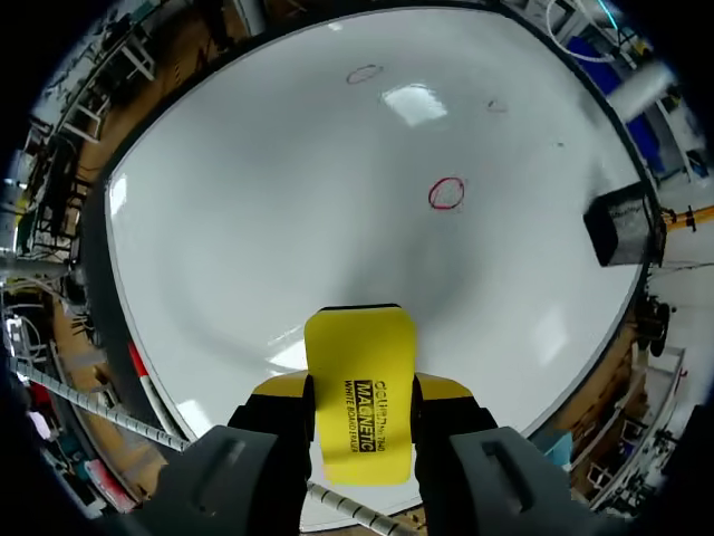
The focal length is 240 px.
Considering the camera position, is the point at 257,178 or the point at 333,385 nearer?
the point at 333,385

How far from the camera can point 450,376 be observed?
171mm

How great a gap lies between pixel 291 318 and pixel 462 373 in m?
0.15

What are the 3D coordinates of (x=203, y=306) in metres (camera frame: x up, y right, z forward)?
(-0.029, -0.140, 0.171)

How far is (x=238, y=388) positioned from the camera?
16.8cm

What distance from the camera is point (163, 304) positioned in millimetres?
171

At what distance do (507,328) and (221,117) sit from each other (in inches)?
13.91

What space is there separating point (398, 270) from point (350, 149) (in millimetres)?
109

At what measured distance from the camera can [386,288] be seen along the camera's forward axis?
17.4 centimetres

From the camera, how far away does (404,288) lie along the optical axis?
0.17 metres

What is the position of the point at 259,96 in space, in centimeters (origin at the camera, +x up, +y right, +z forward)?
(18.8, -11.0, 18.0)

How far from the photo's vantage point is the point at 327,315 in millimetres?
97

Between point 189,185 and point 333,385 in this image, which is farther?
point 189,185

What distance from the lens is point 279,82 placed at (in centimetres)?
18.1

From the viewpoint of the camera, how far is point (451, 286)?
174mm

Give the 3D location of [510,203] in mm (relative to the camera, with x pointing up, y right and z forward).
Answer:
(64, 135, 178)

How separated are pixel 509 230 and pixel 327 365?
0.602 feet

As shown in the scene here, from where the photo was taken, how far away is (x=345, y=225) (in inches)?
6.91

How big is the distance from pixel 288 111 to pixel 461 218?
18.9 cm

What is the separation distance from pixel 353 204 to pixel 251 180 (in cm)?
9.3
